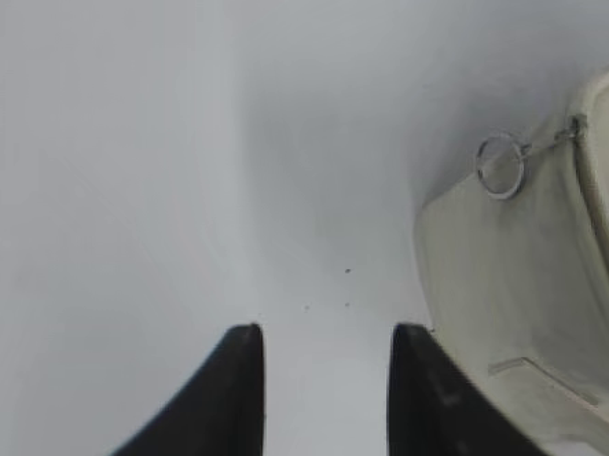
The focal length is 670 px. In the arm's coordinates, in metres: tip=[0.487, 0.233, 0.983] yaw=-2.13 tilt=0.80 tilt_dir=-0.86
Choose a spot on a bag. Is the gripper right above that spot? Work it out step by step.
Bag: at (520, 285)
Spot straight below the gripper: (178, 435)
Gap right in the picture ~ 0.120 m
Gap up in the picture ~ 0.057 m
Picture right, in the arm's axes = (cos(yaw), sin(yaw)) = (cos(-2.13), sin(-2.13)) = (-0.531, -0.848)
Picture up, in the arm's axes = (-sin(yaw), cos(yaw)) = (0.848, -0.531)
Move = gap right * picture right + gap up * picture up = 0.120 * (-0.531, -0.848) + 0.057 * (0.848, -0.531) = (-0.015, -0.132) m
Goal = tip + move = (0.487, 0.233) + (-0.015, -0.132) = (0.472, 0.101) m
Length of the move = sqrt((-0.015)**2 + (-0.132)**2) = 0.133 m
Lined up (within 0.02 m)? 0.133 >= 0.02, so no
